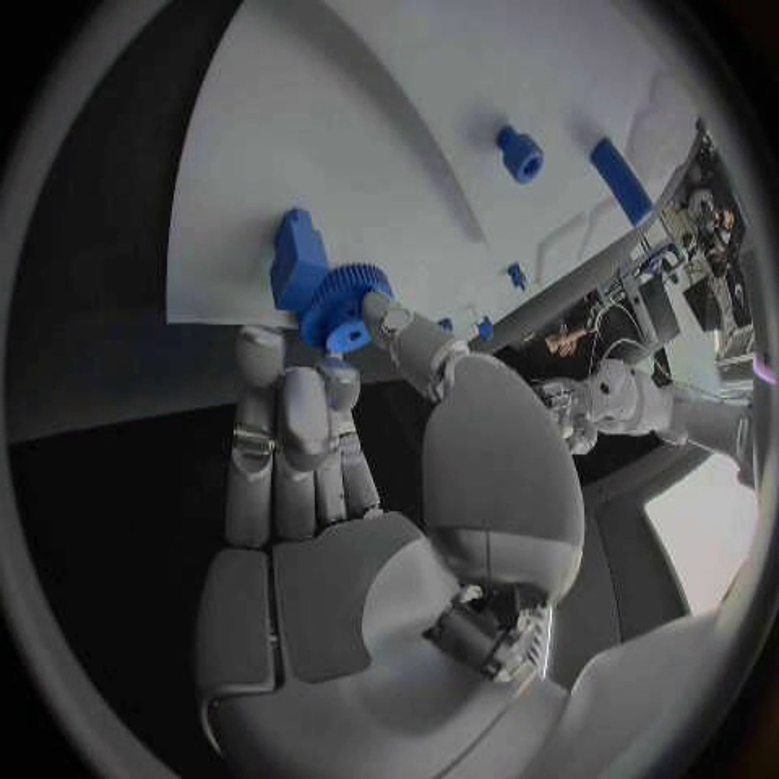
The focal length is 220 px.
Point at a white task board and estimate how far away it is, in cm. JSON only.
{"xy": [377, 158], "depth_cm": 6.2}
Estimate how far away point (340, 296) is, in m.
0.10
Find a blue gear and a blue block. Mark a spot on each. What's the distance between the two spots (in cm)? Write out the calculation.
Blue gear: at (331, 320), depth ≈ 11.3 cm
Blue block: at (299, 266), depth ≈ 6.0 cm
Gap in the image plane ≈ 0.2 cm
Depth gap = 11.3 − 6.0 = 5.3 cm
Straight-line distance = √(gap in the image plane² + depth gap²) = √(0.2² + 5.3²) = 5.3 cm
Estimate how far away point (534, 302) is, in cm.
32.5
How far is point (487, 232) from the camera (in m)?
0.10
